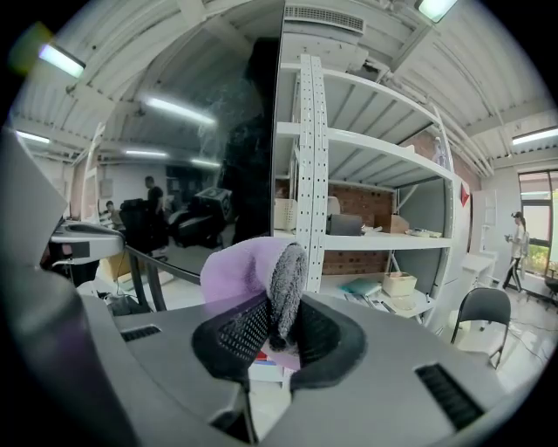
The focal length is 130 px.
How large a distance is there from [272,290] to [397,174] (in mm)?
1073

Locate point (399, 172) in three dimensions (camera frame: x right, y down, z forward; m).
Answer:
(0.766, -0.342, 0.661)

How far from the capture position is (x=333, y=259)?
45.37 inches

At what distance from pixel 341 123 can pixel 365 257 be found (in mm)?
1229

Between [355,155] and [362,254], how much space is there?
3.143 ft

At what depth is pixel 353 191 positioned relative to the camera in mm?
1093

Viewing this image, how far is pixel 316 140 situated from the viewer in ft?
1.443

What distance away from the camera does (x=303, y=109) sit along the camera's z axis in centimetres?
42.9

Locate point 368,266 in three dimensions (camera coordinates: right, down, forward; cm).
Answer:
(86.0, 42.4, 115.7)

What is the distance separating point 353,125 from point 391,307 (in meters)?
1.314

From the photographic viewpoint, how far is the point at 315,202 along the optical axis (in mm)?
455

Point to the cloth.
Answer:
(248, 271)

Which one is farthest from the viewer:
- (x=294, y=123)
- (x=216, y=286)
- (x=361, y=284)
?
(x=361, y=284)

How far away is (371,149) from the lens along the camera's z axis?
1.481 feet

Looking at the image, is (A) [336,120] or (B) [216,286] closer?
(B) [216,286]

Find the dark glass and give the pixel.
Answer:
(222, 132)

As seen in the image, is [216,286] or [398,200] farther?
[398,200]

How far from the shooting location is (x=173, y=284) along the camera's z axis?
2.387 ft

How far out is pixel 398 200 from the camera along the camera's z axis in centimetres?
102.5
